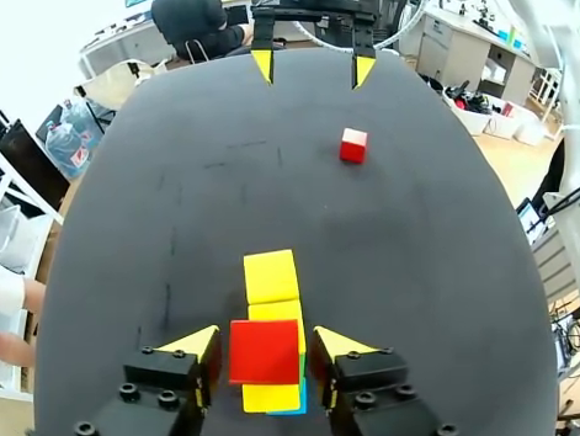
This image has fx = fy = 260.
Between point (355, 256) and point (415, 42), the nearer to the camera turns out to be point (355, 256).
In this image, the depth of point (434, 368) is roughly 0.184 m.
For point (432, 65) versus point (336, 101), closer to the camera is point (336, 101).
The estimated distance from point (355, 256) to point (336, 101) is 0.280 m.
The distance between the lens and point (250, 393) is 0.112 m.
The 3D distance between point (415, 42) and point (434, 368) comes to 2.976 m.
